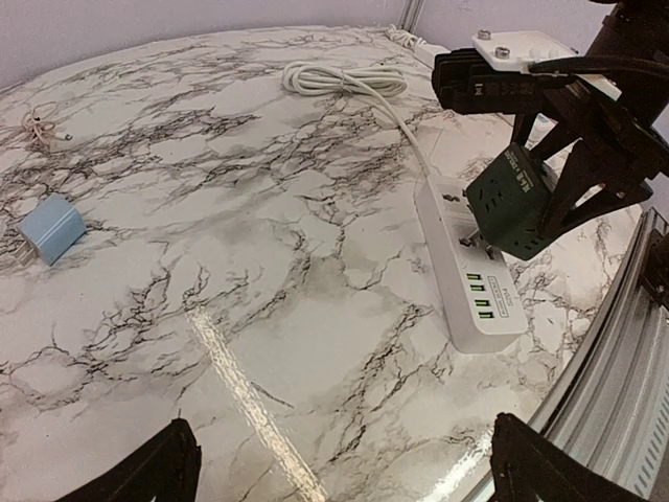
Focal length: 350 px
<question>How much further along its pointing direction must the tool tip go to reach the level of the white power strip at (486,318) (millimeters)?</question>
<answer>122 millimeters</answer>
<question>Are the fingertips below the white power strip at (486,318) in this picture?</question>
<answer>Yes</answer>
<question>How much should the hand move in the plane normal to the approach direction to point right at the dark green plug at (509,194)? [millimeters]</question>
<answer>Right 107 millimeters, then up 38 millimeters</answer>
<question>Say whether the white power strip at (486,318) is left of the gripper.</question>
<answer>No</answer>
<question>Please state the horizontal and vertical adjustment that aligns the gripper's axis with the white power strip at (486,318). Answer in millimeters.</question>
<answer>Right 96 millimeters, then down 41 millimeters</answer>
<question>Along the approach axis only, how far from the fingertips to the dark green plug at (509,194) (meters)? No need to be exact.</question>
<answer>0.14 meters</answer>
